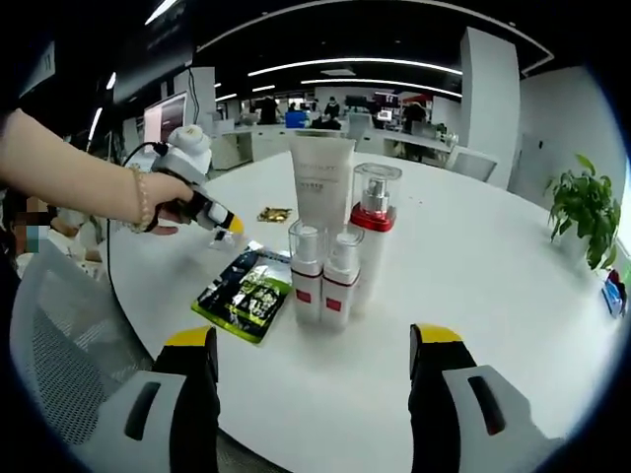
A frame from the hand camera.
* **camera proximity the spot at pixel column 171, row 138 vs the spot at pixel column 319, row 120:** The spot at pixel column 171, row 138
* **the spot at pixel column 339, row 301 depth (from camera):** 18.2 centimeters
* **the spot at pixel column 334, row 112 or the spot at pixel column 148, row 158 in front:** The spot at pixel column 148, row 158
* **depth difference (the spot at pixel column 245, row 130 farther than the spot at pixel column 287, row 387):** 272.4 centimeters
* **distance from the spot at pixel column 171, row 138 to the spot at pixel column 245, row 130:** 322.7 centimeters
